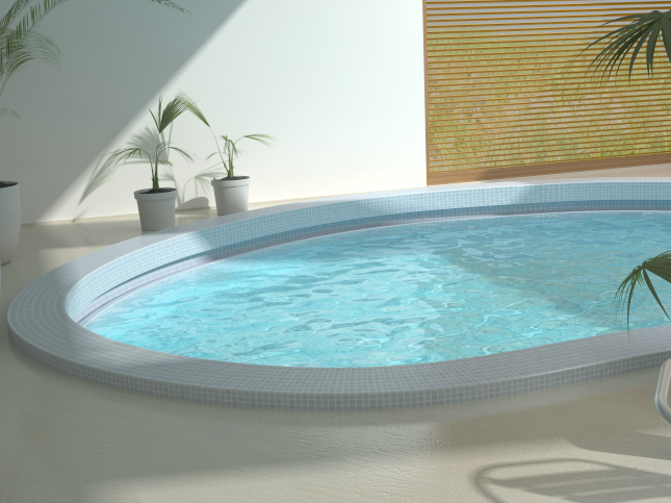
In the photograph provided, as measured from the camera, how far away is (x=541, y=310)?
651cm

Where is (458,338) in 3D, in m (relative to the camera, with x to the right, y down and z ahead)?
(0.79, 0.56, 5.95)

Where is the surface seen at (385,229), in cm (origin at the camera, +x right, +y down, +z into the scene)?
(53, -23, 978)

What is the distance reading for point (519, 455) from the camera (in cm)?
361

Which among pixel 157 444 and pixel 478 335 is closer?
pixel 157 444

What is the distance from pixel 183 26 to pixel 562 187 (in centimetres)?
447

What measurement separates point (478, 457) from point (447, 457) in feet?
0.38

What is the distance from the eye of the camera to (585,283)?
284 inches

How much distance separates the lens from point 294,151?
1023 cm

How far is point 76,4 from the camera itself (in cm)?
918

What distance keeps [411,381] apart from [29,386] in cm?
191

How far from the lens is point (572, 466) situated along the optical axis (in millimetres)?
3506

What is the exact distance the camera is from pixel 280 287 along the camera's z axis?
746 centimetres

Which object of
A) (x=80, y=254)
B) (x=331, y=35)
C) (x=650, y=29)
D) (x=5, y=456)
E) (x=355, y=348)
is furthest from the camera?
(x=331, y=35)

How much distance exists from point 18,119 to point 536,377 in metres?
6.69

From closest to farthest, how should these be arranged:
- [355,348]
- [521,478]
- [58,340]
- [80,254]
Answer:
[521,478]
[58,340]
[355,348]
[80,254]

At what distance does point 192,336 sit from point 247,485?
2.87 meters

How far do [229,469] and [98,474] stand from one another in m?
0.51

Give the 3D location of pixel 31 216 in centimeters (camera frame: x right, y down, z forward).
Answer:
(-311, -36, 941)

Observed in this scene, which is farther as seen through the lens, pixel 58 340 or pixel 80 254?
pixel 80 254

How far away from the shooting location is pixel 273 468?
359cm

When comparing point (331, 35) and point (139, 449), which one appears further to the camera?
point (331, 35)

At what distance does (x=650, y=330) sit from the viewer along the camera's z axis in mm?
4849
